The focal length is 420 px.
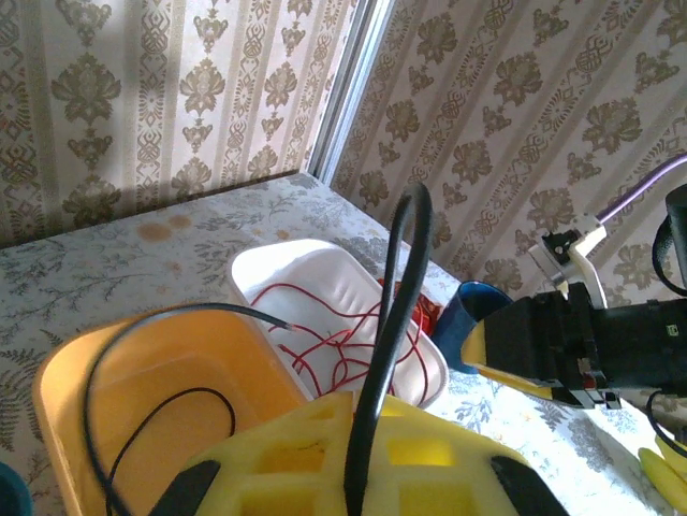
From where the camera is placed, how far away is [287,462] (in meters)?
0.073

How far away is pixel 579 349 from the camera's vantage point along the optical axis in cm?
27.1

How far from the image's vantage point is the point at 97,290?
434 millimetres

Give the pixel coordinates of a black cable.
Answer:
[389,312]

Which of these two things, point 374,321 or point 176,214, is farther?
point 176,214

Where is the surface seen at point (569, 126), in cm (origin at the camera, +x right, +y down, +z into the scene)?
(30.4, -18.1, 56.8)

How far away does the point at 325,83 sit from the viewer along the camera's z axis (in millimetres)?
713

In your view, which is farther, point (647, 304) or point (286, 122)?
point (286, 122)

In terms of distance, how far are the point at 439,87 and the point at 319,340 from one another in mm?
441

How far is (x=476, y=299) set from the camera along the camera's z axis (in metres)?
0.534

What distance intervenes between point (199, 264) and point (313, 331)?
16.6cm

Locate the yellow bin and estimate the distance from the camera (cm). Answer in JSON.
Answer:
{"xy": [64, 376], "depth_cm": 31.5}

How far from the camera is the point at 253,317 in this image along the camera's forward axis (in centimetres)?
39.1

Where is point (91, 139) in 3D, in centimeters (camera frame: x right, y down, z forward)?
(-28.2, -13.2, 45.7)

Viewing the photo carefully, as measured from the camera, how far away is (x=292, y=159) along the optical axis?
2.535 feet

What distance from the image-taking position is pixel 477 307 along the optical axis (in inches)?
21.17

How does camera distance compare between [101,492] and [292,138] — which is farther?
[292,138]

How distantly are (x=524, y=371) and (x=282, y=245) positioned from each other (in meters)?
0.301

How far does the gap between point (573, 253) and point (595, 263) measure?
0.346 metres
